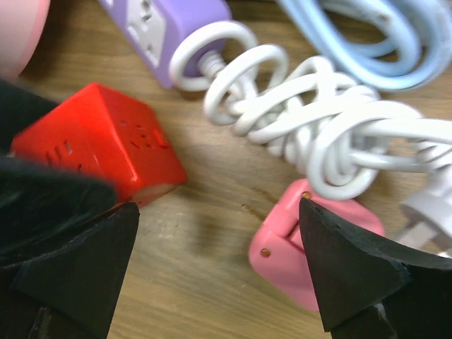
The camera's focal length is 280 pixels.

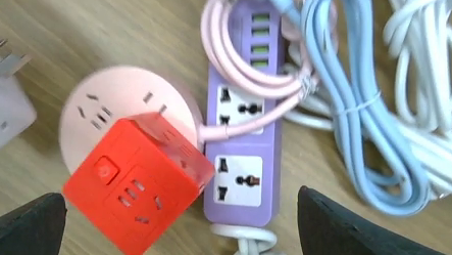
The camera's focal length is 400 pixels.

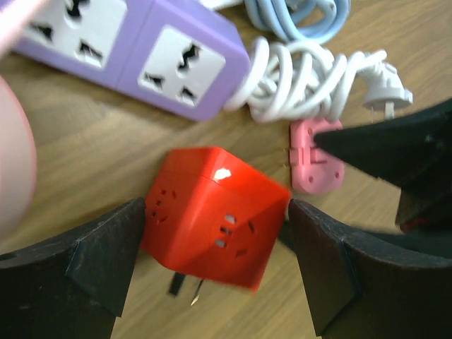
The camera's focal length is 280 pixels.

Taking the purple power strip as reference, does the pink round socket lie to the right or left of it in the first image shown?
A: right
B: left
A
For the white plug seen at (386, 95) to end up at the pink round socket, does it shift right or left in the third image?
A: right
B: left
B
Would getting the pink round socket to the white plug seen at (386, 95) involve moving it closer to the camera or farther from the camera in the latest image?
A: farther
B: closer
A
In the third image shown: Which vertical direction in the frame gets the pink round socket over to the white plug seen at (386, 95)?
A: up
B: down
A
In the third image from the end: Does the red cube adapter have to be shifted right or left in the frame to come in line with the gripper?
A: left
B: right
B
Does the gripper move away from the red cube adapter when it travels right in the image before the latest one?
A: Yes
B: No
A
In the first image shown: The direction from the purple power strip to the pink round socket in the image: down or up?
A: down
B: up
A
